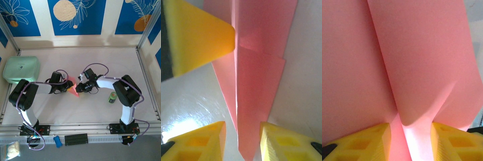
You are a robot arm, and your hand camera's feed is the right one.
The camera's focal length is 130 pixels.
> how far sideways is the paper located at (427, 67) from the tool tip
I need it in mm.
Laterally, the paper located at (427, 67) lies away from the gripper tips by 12 mm to the right.
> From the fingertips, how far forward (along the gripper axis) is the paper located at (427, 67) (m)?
Ignoring sideways offset, the paper located at (427, 67) is ahead of the fingertips along the gripper's pointing direction by 0.016 m.
